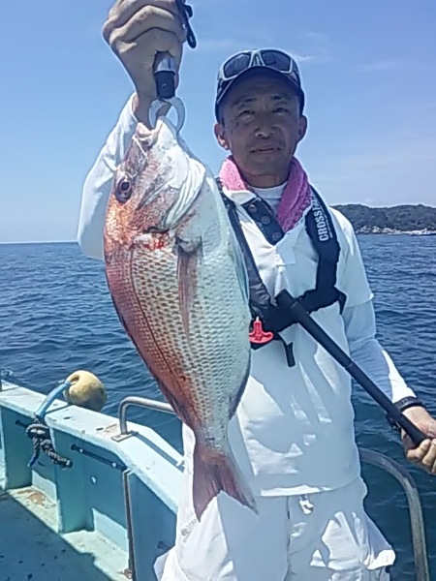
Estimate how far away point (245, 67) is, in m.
0.858
